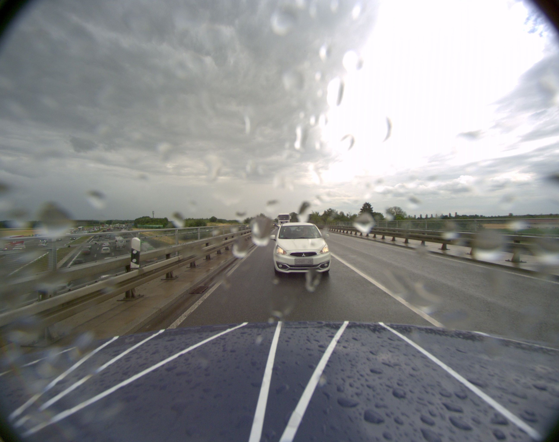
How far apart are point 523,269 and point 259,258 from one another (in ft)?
28.4

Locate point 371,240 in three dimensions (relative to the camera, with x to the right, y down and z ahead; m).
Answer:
(6.55, 1.27, 14.10)

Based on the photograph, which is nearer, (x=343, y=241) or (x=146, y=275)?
(x=146, y=275)

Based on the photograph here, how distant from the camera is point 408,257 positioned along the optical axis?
8005 mm

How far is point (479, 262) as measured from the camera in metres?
6.63

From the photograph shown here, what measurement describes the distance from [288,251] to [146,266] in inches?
134

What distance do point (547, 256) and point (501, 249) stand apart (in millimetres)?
1029

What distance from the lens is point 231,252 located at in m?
10.4

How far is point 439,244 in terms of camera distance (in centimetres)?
864

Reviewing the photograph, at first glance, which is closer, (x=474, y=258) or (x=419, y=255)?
(x=474, y=258)

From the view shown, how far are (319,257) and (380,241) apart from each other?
9560 mm

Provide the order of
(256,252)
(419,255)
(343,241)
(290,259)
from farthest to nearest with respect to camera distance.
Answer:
(343,241)
(256,252)
(419,255)
(290,259)

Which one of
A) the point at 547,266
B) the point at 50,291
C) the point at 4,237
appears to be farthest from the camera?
the point at 4,237

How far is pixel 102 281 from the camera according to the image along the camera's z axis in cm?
317

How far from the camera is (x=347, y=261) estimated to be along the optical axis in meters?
7.86

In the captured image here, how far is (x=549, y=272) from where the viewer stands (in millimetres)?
5293

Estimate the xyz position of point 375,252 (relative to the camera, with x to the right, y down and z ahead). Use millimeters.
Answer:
(4651, 1437, 9633)

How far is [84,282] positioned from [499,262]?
35.6 feet

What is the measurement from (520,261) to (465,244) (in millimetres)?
1481

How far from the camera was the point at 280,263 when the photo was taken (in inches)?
217

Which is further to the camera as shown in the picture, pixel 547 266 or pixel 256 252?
pixel 256 252

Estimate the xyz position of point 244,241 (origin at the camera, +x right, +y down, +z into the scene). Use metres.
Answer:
(-2.89, 1.48, 15.63)

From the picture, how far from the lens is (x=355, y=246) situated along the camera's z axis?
1195cm
